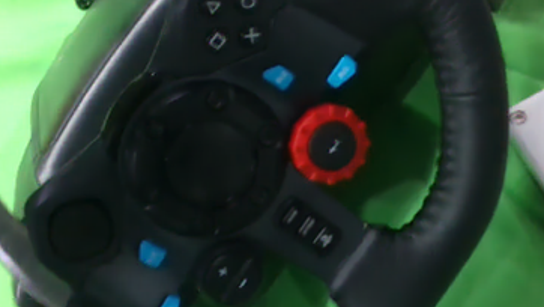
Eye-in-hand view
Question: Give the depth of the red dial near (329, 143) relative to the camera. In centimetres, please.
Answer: 30.2 cm or so.

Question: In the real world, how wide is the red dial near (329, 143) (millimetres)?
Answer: I'd estimate 35 mm.

